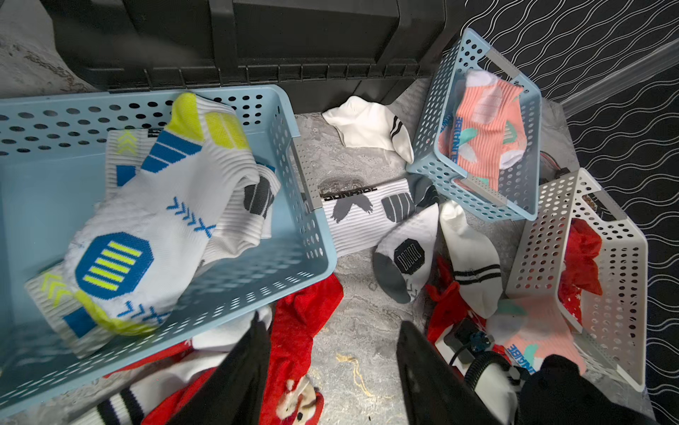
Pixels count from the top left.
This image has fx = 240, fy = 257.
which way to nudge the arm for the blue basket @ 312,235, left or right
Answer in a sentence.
Measured against the claw, the blue basket @ 312,235 lies left.
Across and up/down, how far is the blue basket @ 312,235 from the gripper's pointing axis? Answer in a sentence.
The in-plane displacement from the gripper axis to the blue basket @ 312,235 amounts to 25 millimetres left and 64 millimetres down.
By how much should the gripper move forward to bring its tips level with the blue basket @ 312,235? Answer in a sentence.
The forward offset of the blue basket @ 312,235 from the gripper's fingertips along the tool axis is 159 millimetres.
